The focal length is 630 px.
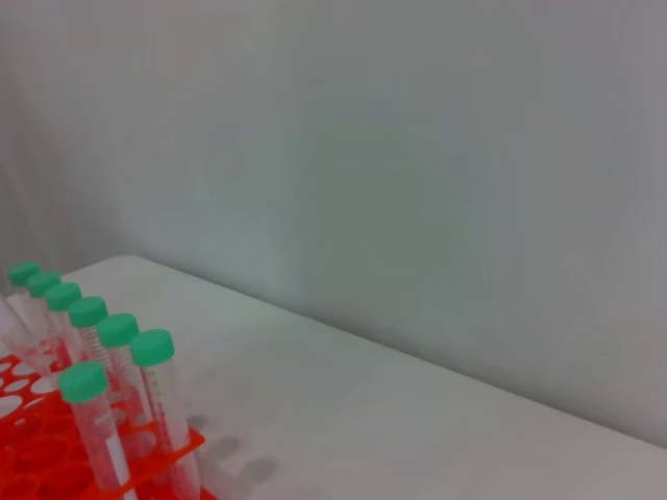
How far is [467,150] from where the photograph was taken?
42.6 centimetres

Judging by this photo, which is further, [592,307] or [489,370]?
[489,370]

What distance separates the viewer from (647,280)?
0.38m

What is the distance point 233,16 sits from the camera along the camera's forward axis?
0.52m

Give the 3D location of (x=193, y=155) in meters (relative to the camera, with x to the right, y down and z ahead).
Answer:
(-0.149, -0.097, 0.639)

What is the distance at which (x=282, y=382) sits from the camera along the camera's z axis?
0.51 m

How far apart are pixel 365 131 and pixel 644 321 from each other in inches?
9.12

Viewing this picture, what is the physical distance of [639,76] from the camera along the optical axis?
342mm

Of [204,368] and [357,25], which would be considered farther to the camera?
[204,368]

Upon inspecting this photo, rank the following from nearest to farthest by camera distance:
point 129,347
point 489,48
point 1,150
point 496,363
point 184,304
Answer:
point 129,347, point 489,48, point 496,363, point 184,304, point 1,150

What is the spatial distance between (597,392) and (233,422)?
0.26m

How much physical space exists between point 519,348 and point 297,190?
8.99 inches

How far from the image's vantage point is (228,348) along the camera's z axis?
0.56m

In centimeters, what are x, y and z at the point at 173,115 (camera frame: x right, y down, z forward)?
(-16.7, -13.7, 63.4)

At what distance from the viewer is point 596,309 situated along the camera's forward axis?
41.0cm

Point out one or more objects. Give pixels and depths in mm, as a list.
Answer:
- rack (155, 458): 348 mm

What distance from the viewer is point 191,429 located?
0.36 m

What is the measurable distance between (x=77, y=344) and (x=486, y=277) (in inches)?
10.95
